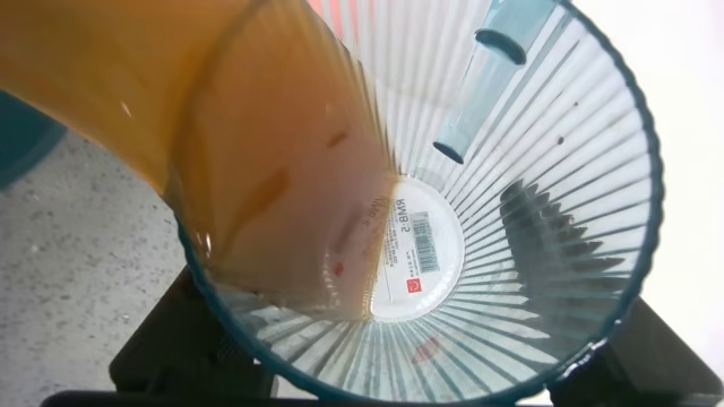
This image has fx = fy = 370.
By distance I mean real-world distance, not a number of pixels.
> What's the straight distance from the spot at pixel <101, 200> over to the spot at pixel <36, 187>?
0.036 m
> Depth estimate for the spot at pixel <74, 256>, please.
0.212 m
> I want to know how far the spot at pixel <46, 251> is from the spot at pixel <154, 262>.
0.077 m
> What's the 3D distance the spot at pixel <53, 278> to the spot at pixel <74, 256>?
0.015 m
